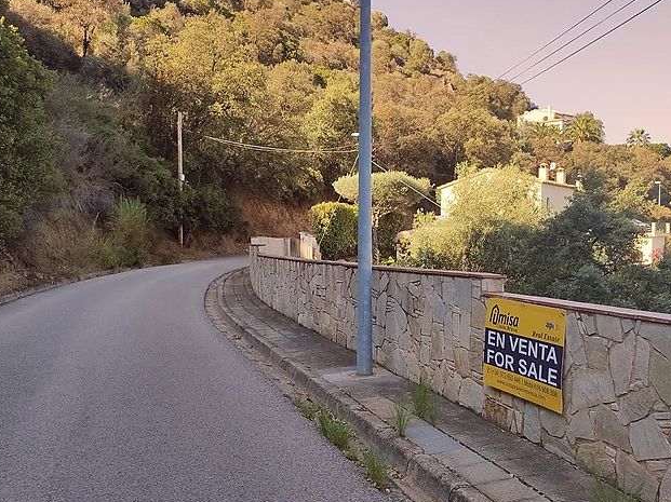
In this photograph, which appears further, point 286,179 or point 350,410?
point 286,179

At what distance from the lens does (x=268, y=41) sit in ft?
236

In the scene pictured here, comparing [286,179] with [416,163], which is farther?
[416,163]

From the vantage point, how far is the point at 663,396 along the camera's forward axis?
3.75 m

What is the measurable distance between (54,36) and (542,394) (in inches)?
1636

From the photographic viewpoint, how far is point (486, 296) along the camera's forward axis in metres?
5.61

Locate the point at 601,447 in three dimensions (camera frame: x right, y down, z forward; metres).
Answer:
(1.72, 1.27, 4.29)

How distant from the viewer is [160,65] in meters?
41.7

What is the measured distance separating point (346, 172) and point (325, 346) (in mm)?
43571

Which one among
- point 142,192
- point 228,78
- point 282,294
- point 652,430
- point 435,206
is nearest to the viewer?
point 652,430

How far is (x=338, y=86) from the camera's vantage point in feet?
183

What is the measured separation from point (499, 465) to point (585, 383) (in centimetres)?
83

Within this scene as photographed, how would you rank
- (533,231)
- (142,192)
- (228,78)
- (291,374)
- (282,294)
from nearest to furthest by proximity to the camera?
(291,374) < (282,294) < (533,231) < (142,192) < (228,78)

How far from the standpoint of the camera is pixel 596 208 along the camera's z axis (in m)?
15.9

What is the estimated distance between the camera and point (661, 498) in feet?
12.4

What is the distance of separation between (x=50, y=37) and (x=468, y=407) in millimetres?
40172

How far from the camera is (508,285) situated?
16.5 m

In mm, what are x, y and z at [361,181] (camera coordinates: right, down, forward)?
(305, -816, 7766)

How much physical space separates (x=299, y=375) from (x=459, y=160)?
53583 mm

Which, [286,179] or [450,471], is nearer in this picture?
[450,471]

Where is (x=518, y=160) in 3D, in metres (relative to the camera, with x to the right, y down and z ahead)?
(14.08, -7.00, 50.89)

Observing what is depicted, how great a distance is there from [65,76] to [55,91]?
600cm

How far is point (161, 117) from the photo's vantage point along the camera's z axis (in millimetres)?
42849
